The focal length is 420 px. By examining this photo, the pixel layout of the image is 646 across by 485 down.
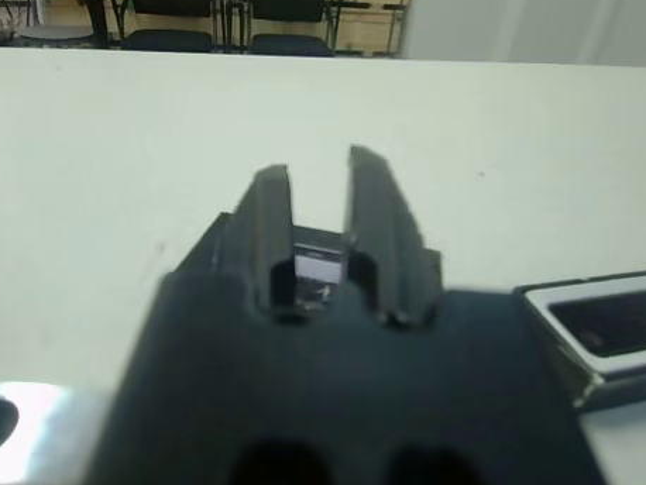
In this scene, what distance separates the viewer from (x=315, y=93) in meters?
0.442

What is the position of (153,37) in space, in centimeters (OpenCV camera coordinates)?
(-81.9, -98.8, 191.1)

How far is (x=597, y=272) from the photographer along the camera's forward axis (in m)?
0.221

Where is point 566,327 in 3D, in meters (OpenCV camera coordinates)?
(0.092, 0.032, 0.163)

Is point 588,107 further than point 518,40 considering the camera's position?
No

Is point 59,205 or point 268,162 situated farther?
point 268,162

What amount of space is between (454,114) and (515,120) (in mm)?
62

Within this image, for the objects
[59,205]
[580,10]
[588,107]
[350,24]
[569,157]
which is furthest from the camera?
[350,24]

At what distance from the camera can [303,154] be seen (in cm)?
31.2

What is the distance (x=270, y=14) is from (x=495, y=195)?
219.9cm

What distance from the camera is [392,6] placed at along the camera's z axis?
2.239 meters

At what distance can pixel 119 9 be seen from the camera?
199.7 cm

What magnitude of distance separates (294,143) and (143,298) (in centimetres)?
18.8

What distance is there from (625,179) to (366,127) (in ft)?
0.680

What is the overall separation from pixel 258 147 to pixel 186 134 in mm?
61

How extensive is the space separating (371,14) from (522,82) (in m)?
1.978

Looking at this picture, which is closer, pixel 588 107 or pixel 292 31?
pixel 588 107

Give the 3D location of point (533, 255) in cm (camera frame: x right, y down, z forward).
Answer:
(11.4, 0.7, 23.0)

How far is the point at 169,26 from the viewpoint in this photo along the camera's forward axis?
2135 millimetres

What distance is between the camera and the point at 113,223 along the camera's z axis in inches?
8.66

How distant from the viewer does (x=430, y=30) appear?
7.346 feet

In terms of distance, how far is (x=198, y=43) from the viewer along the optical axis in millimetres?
1925

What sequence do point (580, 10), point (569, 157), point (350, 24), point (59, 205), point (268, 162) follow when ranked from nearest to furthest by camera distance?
point (59, 205)
point (268, 162)
point (569, 157)
point (580, 10)
point (350, 24)
